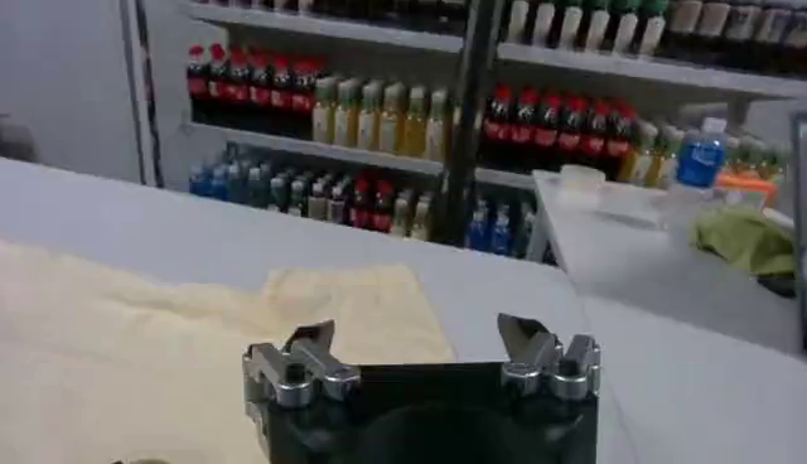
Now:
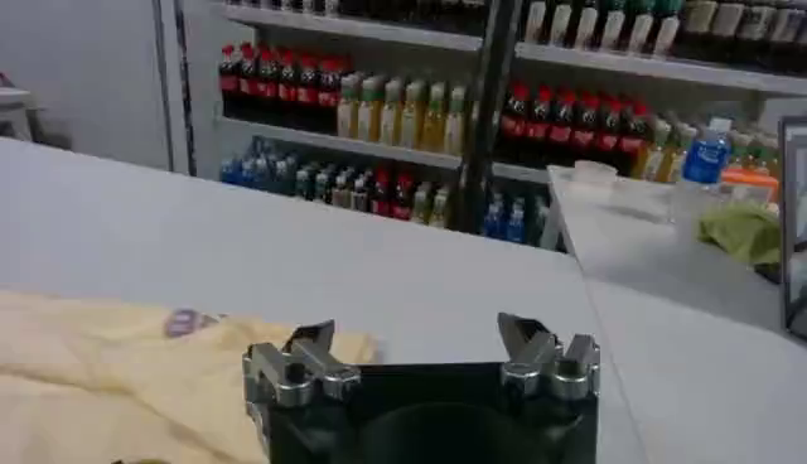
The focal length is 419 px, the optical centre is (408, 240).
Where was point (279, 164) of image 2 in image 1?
[252, 171]
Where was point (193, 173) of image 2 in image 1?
[159, 182]
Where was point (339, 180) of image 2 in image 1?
[316, 188]
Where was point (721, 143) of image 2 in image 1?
[717, 144]
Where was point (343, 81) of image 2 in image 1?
[318, 83]
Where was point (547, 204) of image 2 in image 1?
[534, 211]
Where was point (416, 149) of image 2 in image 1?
[396, 154]
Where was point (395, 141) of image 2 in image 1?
[373, 147]
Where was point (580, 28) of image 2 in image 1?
[564, 28]
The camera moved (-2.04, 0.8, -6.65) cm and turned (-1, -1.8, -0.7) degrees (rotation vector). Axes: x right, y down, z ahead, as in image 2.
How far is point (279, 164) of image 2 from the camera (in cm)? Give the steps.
In image 1: (252, 171)
Lens distortion: small
Corrected for the turn = (252, 171) rotated by (1, 1.8, 0.7) degrees = (267, 162)
Shift in x = 267 − 279 = -12 px
Pixels from centre = 267 − 408 = -141 px
Depth = (focal length × move right − pixels from centre × move ahead) / shift = (419 × (-2.04) − (-141) × (-6.65)) / (-12) = (-854.76 − 937.65) / (-12) = -1792.41 / (-12) = 149.4 cm
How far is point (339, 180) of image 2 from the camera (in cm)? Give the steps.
In image 1: (316, 188)
Lens distortion: small
Corrected for the turn = (316, 188) rotated by (1, 1.8, 0.7) degrees = (330, 180)
Shift in x = 330 − 339 = -9 px, too small to triangulate
Estimated depth ≈ 146.2 cm
